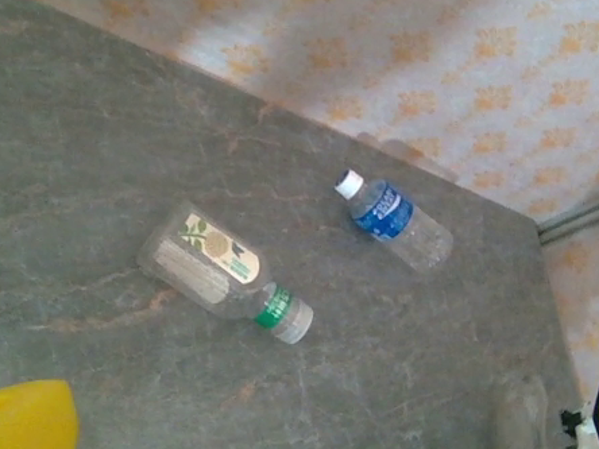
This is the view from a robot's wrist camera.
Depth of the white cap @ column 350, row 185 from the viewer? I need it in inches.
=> 24.3 inches.
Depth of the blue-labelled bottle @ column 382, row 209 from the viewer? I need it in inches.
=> 24.1 inches.
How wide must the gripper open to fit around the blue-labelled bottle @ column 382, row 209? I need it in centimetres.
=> 5.9 centimetres.
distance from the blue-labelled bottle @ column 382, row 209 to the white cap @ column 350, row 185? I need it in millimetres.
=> 47 millimetres.
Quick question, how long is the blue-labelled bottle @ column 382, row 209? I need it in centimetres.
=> 16.3 centimetres.
